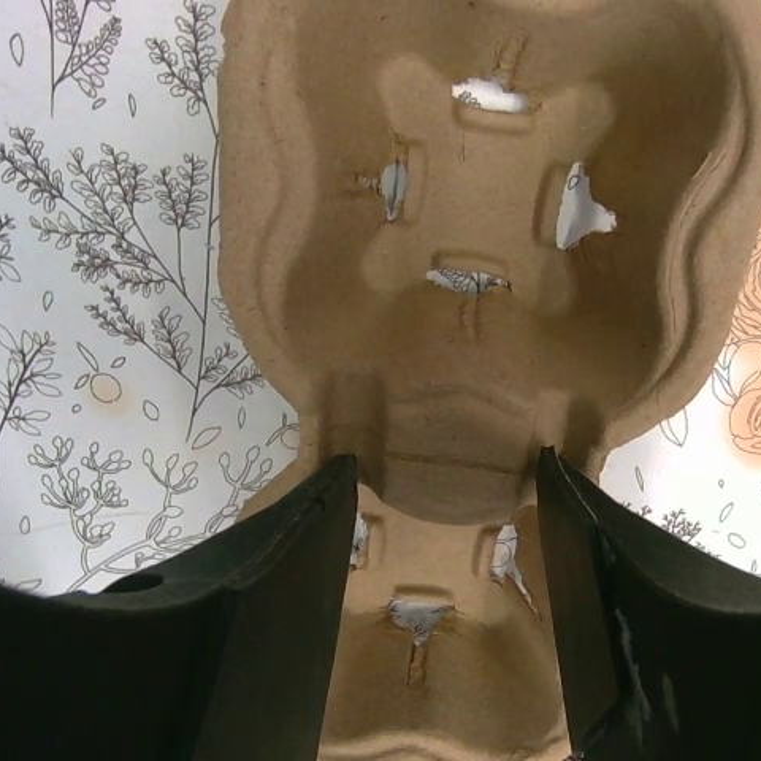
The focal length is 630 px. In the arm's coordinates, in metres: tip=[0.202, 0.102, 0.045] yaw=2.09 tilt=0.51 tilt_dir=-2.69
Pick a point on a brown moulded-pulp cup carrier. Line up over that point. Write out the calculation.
Brown moulded-pulp cup carrier: pixel (495, 202)
Where the gripper would land: (446, 467)
Offset right in the picture ≈ 0.013 m
Offset up in the picture ≈ 0.059 m
Picture right, in the arm's axes = (cos(yaw), sin(yaw)) = (cos(2.09), sin(2.09)) = (-0.496, 0.868)
Picture up, in the arm's axes = (-sin(yaw), cos(yaw)) = (-0.868, -0.496)
Move = offset right · picture right + offset up · picture up = 0.013 · (-0.496, 0.868) + 0.059 · (-0.868, -0.496) = (-0.058, -0.018) m
Target = tip + move = (0.202, 0.102) + (-0.058, -0.018) = (0.144, 0.084) m
Length of the move = √((-0.058)² + (-0.018)²) = 0.061 m
Already lined up (within 0.02 m)? 0.061 ≥ 0.02, so no
